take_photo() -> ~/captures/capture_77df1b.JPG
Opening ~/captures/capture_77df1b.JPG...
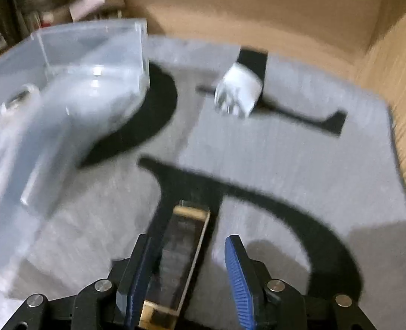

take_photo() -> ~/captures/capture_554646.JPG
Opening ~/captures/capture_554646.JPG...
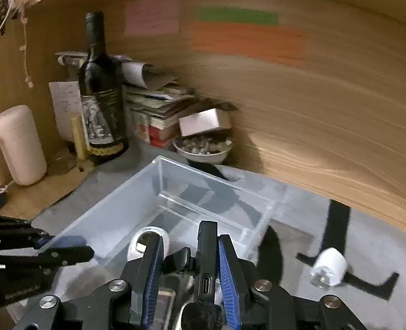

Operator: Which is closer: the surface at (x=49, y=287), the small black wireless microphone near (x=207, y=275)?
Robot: the small black wireless microphone near (x=207, y=275)
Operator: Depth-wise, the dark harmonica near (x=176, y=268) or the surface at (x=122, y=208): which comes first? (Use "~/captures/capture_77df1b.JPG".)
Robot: the dark harmonica near (x=176, y=268)
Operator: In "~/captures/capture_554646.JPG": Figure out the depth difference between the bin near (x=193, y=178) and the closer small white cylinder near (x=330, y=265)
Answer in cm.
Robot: 6.9 cm
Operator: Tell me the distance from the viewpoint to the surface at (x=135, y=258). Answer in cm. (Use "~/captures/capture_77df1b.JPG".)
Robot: 8.7 cm
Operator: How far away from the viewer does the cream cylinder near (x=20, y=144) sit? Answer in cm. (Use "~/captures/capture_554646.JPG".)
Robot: 32.0 cm
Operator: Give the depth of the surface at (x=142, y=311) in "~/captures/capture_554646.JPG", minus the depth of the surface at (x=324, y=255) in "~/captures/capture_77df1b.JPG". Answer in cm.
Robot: -6.9 cm
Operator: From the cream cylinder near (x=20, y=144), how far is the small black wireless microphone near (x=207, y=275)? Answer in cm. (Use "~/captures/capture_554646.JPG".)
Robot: 40.7 cm
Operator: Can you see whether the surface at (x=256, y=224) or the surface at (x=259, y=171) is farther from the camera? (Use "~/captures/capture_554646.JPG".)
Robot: the surface at (x=259, y=171)
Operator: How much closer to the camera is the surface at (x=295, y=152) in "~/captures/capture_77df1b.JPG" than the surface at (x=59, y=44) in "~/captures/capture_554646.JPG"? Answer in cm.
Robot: 18.6 cm
